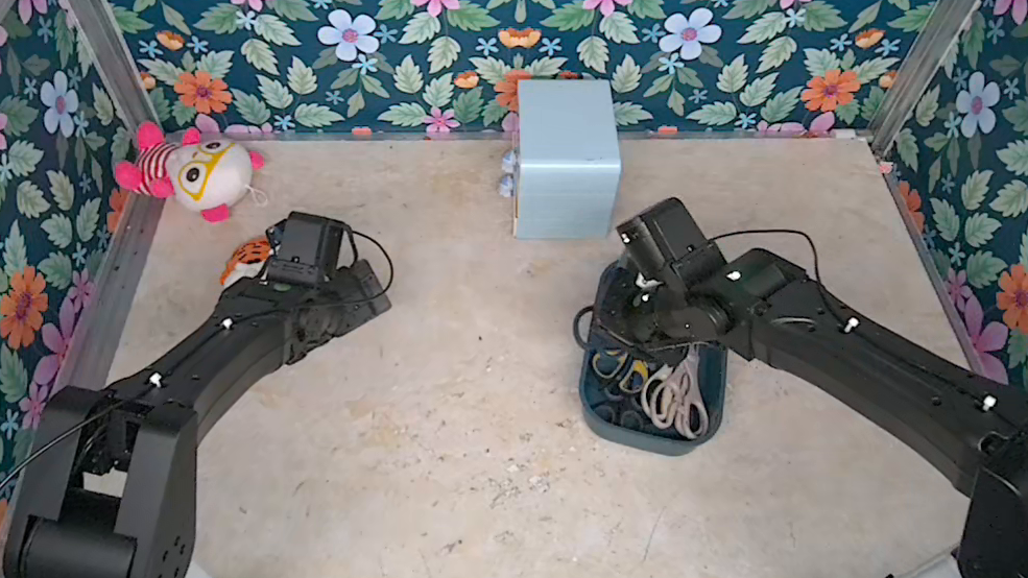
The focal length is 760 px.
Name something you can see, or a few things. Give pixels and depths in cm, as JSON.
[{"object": "pink white plush toy", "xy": [210, 176], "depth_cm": 108.9}]
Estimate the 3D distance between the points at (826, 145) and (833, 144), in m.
0.01
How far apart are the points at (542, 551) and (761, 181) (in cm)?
66.1
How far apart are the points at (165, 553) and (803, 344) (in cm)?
45.0
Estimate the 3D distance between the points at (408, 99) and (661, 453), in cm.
64.4
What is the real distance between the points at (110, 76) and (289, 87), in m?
0.26
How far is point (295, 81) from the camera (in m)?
1.19
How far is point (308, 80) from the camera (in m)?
1.19
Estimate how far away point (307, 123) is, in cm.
124.9
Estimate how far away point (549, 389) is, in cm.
95.9
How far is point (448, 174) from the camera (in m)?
1.19
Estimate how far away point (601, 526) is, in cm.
85.6
